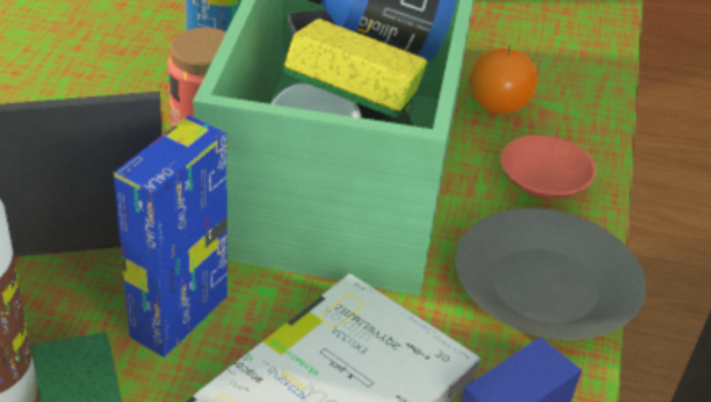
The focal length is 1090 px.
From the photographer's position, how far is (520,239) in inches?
39.55

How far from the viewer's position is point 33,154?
835 mm

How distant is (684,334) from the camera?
7.261 ft

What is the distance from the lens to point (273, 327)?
2.988ft

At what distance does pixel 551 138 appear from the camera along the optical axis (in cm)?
110.0

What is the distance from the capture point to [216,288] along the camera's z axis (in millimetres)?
907

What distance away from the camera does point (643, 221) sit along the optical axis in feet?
8.067

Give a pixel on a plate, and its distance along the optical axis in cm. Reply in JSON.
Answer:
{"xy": [550, 273], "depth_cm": 98.1}

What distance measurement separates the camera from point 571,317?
3.091 ft

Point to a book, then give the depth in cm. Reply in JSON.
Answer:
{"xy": [330, 396], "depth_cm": 83.1}
